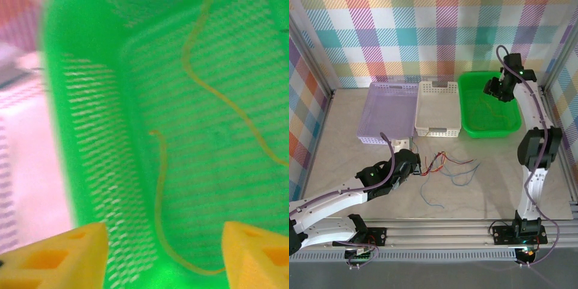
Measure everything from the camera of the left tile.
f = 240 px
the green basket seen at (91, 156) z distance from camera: 0.241 m
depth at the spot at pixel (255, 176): 0.238 m
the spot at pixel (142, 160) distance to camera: 0.292 m
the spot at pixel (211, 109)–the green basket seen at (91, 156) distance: 0.137 m
